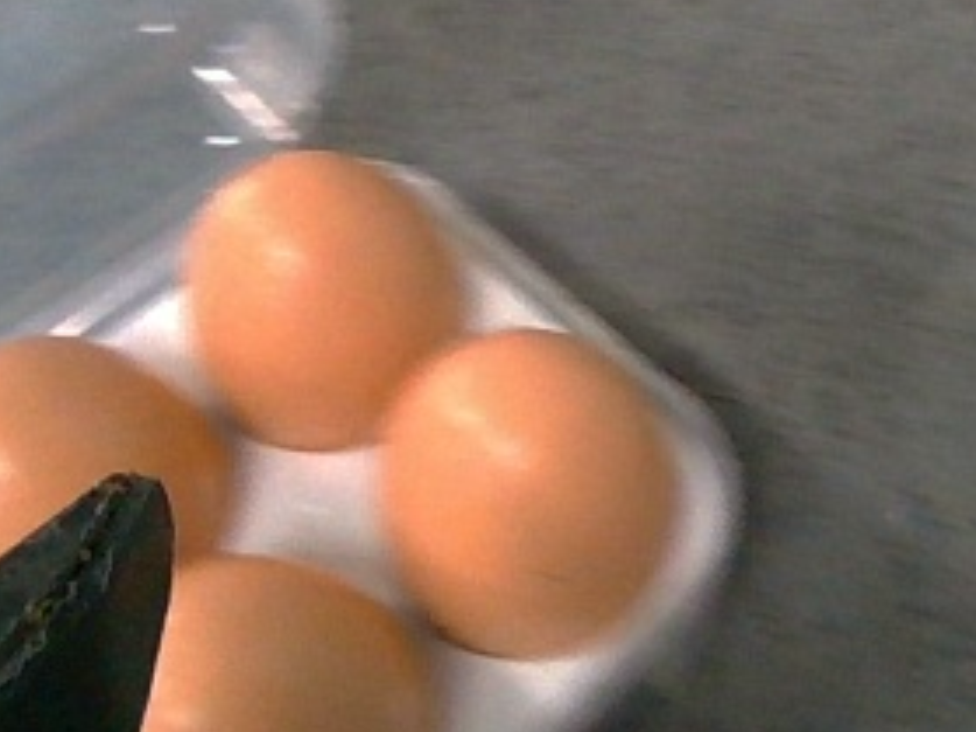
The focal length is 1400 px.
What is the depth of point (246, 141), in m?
0.235
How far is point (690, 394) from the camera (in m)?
0.251
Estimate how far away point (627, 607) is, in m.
0.187
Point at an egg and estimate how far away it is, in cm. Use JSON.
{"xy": [522, 446], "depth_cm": 18.1}
